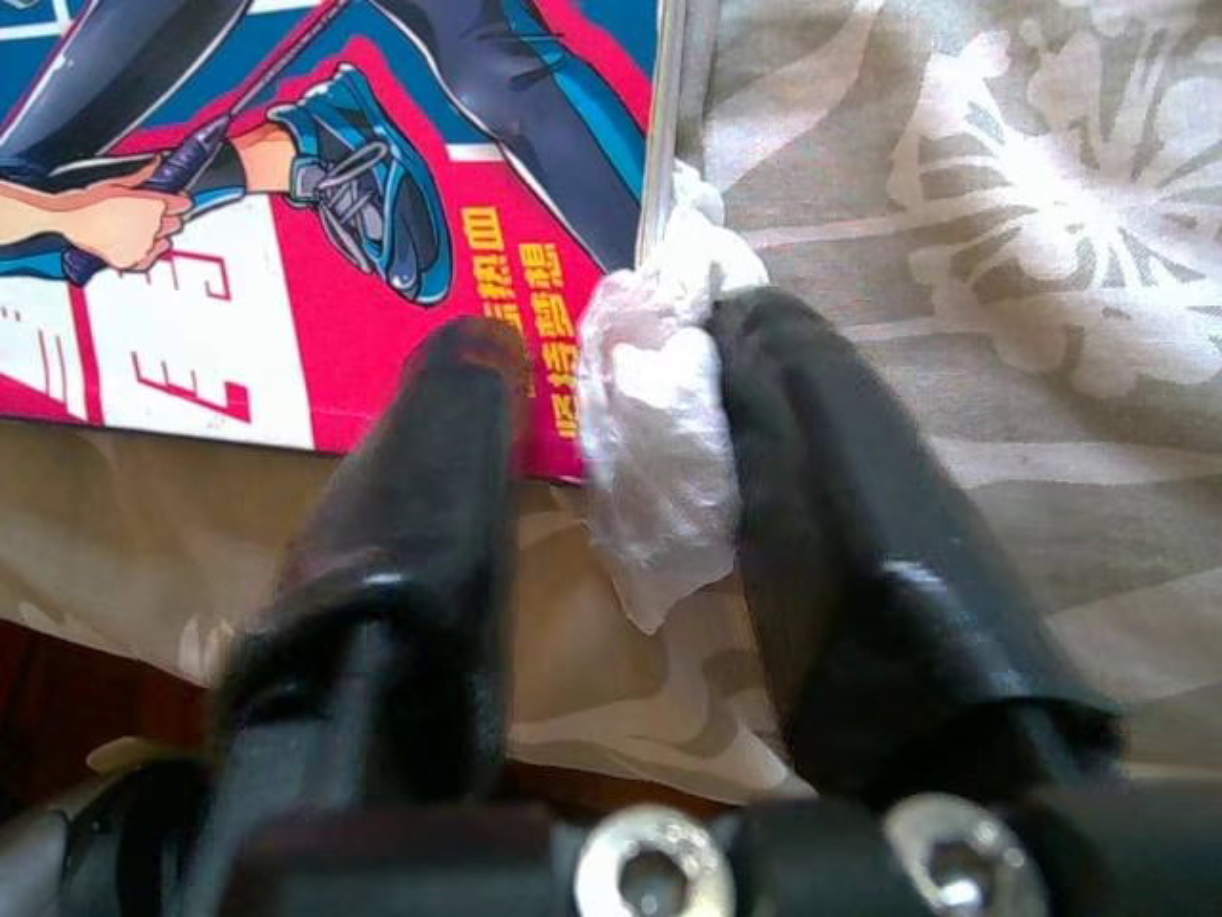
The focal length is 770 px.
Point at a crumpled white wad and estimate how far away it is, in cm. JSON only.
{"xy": [650, 447], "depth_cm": 9.7}
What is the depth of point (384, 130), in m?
0.11
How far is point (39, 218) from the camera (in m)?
0.14
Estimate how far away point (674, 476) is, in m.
0.10
